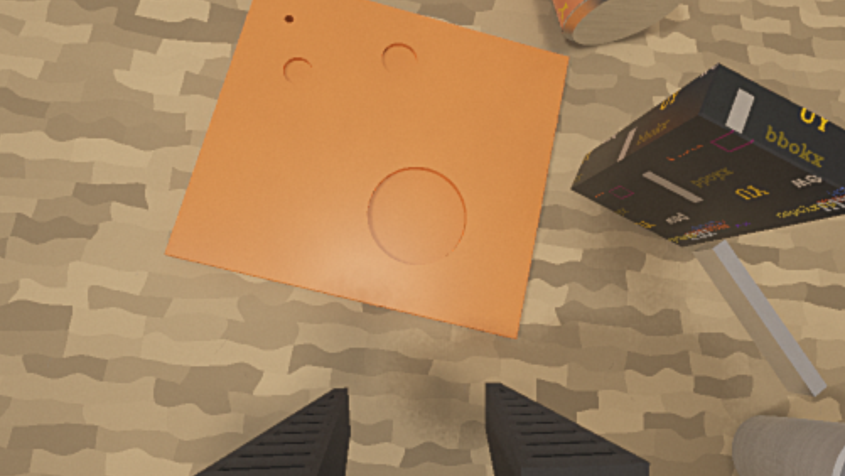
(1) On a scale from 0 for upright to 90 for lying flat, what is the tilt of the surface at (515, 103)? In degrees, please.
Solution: Roughly 90°.
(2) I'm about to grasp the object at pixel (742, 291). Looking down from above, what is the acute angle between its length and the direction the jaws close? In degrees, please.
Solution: Roughly 60°.
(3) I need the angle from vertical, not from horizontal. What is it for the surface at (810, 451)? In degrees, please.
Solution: Roughly 5°.
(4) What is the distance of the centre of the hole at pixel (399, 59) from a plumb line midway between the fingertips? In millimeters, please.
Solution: Roughly 156 millimeters.
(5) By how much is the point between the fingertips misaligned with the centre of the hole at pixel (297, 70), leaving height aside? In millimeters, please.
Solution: Roughly 154 millimeters.
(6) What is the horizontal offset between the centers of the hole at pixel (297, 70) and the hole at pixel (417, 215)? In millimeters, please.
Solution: Roughly 97 millimeters.
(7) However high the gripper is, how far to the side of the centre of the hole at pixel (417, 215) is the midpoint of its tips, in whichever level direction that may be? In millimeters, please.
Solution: Roughly 73 millimeters.
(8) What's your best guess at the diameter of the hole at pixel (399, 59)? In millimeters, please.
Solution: Roughly 19 millimeters.
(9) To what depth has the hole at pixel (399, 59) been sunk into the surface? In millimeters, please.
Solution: Roughly 3 millimeters.
